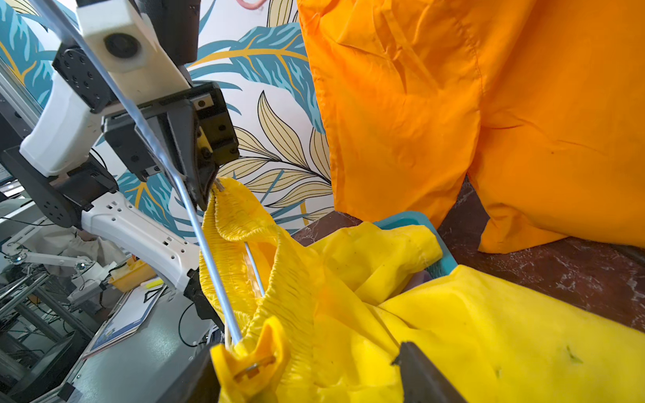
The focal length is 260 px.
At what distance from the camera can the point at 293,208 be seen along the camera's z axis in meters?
0.79

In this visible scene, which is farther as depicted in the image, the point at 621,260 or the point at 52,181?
the point at 52,181

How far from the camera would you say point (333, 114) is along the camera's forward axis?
20.28 inches

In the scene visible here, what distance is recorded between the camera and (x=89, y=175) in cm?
41.6

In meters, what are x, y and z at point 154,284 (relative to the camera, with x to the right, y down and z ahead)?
(-0.562, 0.258, 0.848)

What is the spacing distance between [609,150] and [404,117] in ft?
0.78

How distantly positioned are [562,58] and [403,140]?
0.21 m

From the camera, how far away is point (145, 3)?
8.78 inches

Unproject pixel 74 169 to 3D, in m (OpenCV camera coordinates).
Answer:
(-0.393, -0.048, 0.396)

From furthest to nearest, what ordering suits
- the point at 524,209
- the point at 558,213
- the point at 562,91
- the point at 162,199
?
1. the point at 162,199
2. the point at 524,209
3. the point at 558,213
4. the point at 562,91

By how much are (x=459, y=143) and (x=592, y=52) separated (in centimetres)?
14.7

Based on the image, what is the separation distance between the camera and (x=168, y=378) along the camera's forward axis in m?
0.48

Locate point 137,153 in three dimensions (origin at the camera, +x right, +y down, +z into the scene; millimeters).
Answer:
(-162, -39, 223)

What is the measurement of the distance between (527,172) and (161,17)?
1.456 ft

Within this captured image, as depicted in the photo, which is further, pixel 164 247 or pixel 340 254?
pixel 164 247

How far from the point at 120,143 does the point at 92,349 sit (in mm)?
789

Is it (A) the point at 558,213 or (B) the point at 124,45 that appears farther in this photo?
(A) the point at 558,213

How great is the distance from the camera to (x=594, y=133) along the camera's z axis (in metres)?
0.30

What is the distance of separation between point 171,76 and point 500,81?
1.185 ft

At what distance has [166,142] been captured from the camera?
19.7 cm

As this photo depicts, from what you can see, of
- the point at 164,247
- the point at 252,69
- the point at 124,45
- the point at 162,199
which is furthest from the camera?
the point at 162,199

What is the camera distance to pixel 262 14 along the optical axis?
60.9 cm

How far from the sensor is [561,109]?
0.32m
